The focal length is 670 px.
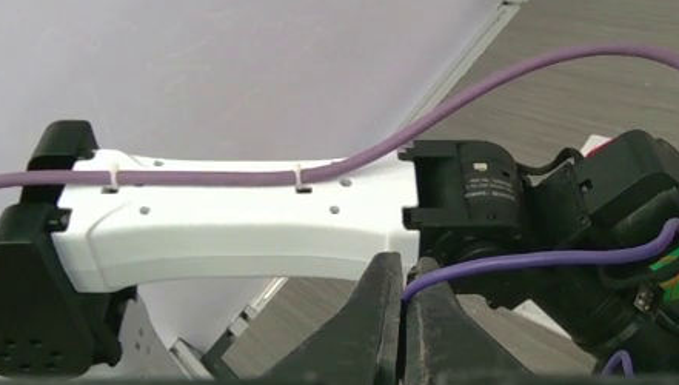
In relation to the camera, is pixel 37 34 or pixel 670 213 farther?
pixel 37 34

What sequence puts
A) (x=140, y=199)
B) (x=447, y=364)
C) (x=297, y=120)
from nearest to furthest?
(x=447, y=364) < (x=140, y=199) < (x=297, y=120)

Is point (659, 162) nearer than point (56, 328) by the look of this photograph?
Yes

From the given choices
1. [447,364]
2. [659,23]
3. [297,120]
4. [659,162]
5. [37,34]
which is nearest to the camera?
[447,364]

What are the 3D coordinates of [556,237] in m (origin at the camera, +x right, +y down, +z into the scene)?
(0.117, 0.025, 0.348)

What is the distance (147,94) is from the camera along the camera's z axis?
804mm

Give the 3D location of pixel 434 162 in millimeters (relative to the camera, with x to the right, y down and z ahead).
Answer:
(52, -16, 354)

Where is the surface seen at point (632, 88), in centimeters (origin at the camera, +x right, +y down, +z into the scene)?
(33.8, -12.0, 73.3)

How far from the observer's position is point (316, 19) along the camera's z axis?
894 millimetres

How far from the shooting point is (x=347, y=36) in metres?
0.927

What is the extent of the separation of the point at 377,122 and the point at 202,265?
0.674m

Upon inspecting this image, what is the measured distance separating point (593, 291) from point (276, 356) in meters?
0.506

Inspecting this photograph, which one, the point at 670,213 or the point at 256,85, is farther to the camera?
the point at 256,85

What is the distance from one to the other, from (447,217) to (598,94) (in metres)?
0.518

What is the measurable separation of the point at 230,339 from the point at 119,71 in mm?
361

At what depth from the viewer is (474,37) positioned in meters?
1.051

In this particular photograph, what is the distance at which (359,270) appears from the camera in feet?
1.141

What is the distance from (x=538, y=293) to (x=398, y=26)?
0.671 meters

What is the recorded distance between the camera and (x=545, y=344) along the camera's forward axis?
603mm

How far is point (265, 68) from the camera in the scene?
0.876 metres

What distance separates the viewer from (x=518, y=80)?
854 millimetres

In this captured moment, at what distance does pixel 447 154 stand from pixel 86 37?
53.7 centimetres

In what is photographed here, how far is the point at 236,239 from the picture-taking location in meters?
0.338
